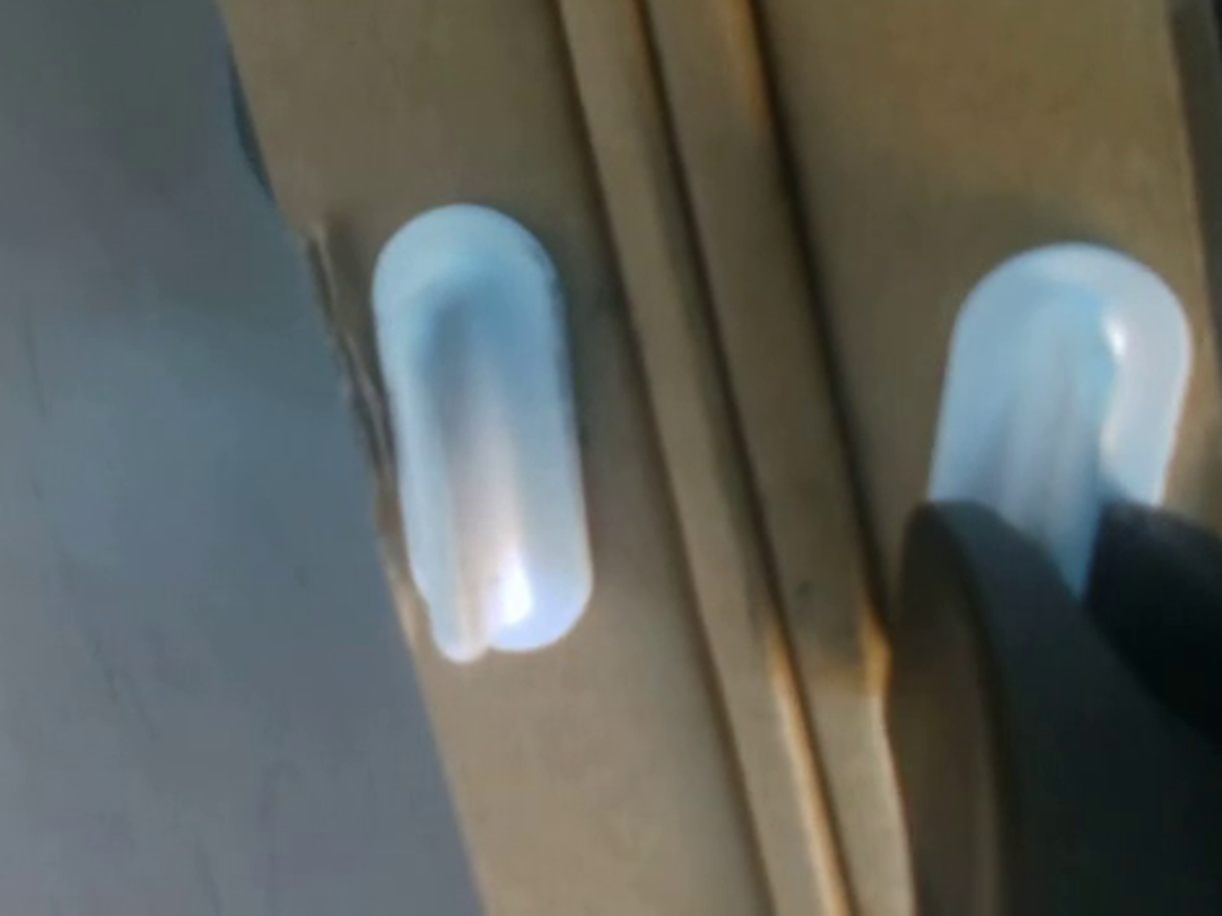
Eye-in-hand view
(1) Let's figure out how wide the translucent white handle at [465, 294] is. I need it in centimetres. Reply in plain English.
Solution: Approximately 1.5 centimeters.
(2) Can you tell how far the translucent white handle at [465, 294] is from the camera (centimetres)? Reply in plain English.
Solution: The depth is 12.1 centimeters.
